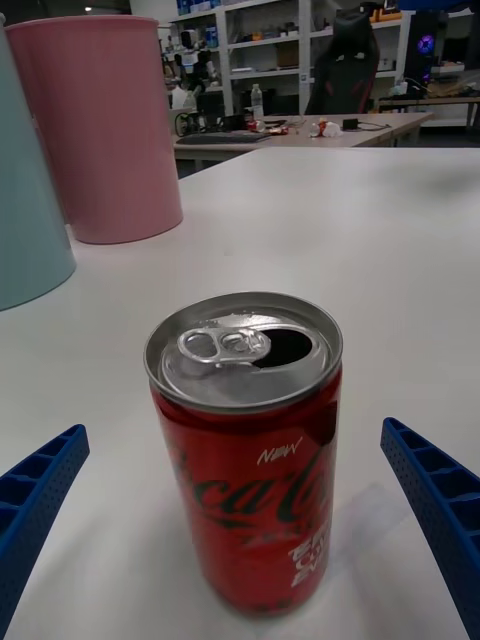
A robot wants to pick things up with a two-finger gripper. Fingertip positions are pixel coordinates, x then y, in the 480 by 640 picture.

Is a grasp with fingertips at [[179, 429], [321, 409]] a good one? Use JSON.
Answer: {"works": false, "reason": "too_narrow"}

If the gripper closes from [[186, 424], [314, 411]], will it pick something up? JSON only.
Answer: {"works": false, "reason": "too_narrow"}

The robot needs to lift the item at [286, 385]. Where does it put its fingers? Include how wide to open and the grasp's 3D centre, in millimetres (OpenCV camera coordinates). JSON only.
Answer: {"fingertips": [[128, 429], [373, 405]], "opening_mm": 75, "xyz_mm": [4, 29, 119]}

